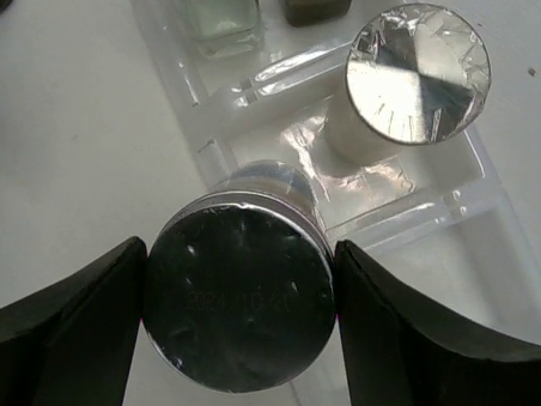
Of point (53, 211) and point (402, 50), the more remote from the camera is point (53, 211).
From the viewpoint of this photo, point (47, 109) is 390 mm away.
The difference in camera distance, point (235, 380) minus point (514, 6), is -239 mm.
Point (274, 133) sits 376 mm from the camera.
